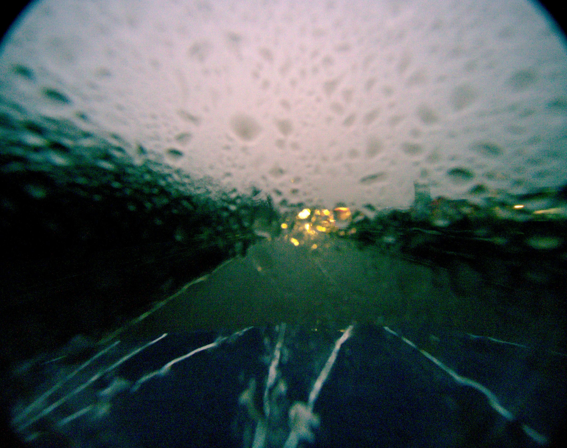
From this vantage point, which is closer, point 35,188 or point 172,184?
point 35,188

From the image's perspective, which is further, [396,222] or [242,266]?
[396,222]

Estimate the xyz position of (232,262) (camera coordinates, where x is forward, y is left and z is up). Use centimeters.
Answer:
(925, 241, -168)

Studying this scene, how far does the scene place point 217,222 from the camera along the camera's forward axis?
43.9m

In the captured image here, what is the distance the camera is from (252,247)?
1504 centimetres

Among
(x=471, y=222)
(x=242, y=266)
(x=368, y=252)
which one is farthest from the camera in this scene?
(x=471, y=222)

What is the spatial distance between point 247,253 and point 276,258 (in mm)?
2707

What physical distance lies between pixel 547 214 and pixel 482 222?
19.9 metres

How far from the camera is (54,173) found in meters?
25.0

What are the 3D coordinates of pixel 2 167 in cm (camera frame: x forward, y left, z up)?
(1993, 2825, 591)

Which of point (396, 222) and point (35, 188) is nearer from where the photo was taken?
point (35, 188)

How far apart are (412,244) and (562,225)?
21.8m

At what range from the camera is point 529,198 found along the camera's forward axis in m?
11.2

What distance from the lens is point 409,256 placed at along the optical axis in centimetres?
904

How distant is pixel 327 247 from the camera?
13868 mm

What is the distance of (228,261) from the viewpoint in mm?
9330

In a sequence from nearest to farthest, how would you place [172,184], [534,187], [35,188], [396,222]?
[35,188] → [396,222] → [172,184] → [534,187]

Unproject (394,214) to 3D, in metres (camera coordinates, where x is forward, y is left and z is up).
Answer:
(43.93, -24.26, 2.53)

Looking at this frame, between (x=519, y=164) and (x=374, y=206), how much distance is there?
17.9 feet

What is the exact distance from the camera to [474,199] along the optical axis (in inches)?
2303

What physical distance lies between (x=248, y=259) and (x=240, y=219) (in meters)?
54.8

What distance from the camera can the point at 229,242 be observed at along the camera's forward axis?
1158 cm

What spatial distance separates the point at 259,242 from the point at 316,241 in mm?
5415
